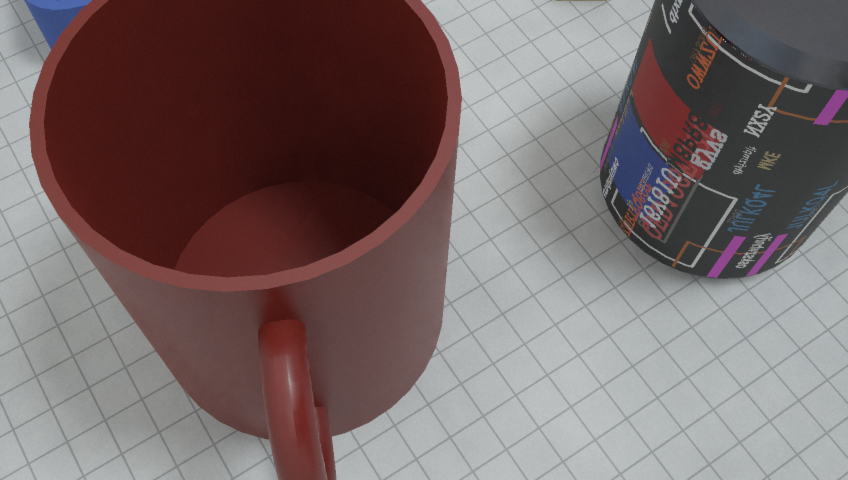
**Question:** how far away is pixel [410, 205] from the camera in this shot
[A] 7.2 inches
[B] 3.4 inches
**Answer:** [A] 7.2 inches

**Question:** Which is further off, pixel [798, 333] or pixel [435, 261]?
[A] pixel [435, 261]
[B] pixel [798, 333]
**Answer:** [B] pixel [798, 333]

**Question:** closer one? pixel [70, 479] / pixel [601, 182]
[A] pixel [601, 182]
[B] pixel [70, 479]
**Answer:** [B] pixel [70, 479]

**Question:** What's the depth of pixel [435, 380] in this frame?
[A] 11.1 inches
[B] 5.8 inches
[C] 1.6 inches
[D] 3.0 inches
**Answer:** [A] 11.1 inches

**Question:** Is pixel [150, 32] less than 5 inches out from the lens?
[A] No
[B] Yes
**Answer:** [A] No

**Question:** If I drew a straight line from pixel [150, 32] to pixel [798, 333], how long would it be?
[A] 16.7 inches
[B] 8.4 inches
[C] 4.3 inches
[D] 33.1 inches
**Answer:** [B] 8.4 inches

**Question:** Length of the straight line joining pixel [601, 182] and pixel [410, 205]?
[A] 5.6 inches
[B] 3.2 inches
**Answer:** [A] 5.6 inches

